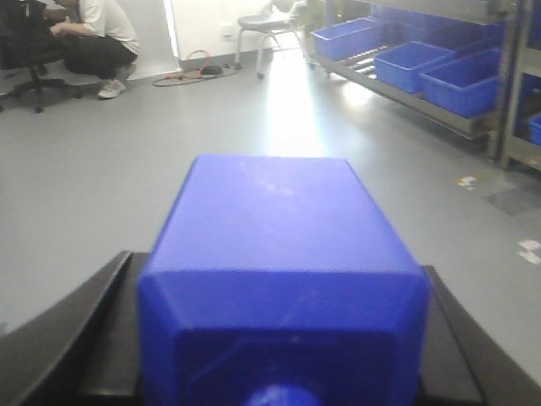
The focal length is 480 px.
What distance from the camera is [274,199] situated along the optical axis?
3.93 inches

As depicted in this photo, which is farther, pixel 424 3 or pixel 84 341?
pixel 424 3

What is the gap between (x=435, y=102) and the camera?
2.461 metres

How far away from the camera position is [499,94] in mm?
2194

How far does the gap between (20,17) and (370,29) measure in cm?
253.7

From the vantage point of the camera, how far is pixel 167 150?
2819mm

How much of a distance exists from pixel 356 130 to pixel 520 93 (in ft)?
3.092

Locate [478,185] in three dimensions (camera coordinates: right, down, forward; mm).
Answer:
(934, -82, 2184)

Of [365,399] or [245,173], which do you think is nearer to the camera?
[365,399]

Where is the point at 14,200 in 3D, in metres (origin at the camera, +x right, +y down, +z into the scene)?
(-1.267, -0.013, 2.384)

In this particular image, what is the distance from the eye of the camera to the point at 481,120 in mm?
2293

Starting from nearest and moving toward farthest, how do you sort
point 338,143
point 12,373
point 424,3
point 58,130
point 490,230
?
point 12,373
point 490,230
point 424,3
point 338,143
point 58,130

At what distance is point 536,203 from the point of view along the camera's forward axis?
201.3 cm

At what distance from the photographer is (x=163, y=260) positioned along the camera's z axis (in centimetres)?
7.9

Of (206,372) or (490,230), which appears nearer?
(206,372)

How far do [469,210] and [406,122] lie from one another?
1.015 metres

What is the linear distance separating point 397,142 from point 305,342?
8.864 ft

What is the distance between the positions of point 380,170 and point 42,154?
197.5 centimetres

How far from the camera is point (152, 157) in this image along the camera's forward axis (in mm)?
2732

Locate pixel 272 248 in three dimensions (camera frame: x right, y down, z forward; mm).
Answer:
(0, 8, 83)

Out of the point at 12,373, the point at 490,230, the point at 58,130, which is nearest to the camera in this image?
the point at 12,373

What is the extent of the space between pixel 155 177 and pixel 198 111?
1021mm

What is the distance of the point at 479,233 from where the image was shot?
1.866 meters
